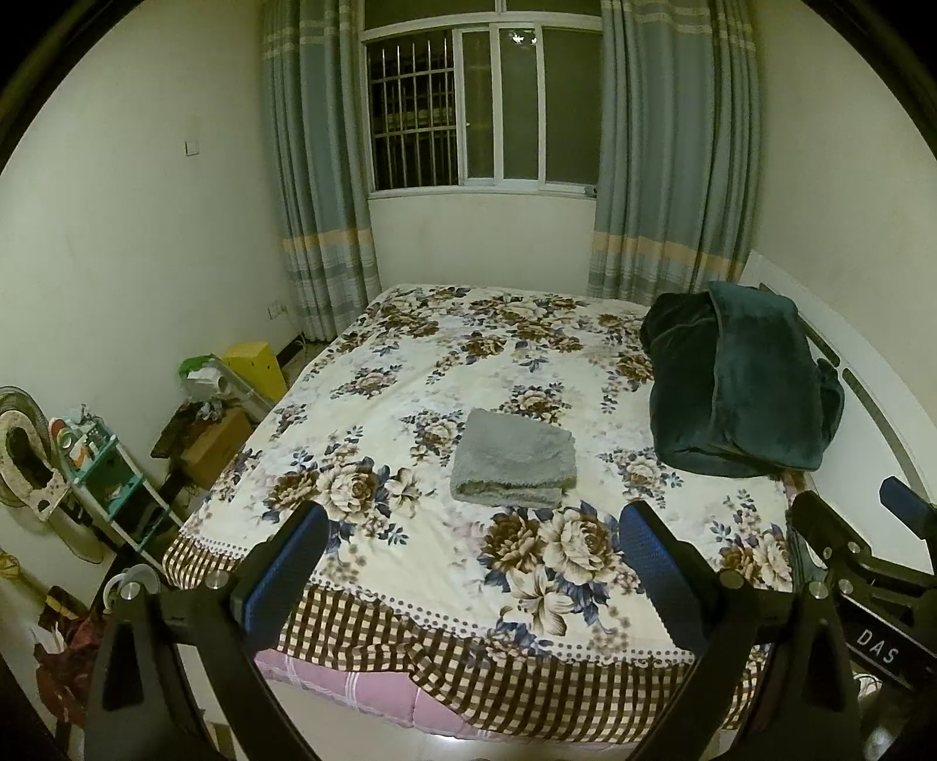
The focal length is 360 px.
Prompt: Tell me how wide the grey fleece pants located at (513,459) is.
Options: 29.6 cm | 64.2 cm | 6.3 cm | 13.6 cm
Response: 29.6 cm

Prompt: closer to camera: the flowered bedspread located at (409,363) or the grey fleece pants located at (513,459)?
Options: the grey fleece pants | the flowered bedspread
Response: the grey fleece pants

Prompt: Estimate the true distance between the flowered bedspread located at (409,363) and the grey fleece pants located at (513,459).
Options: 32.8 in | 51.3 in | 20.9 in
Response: 20.9 in

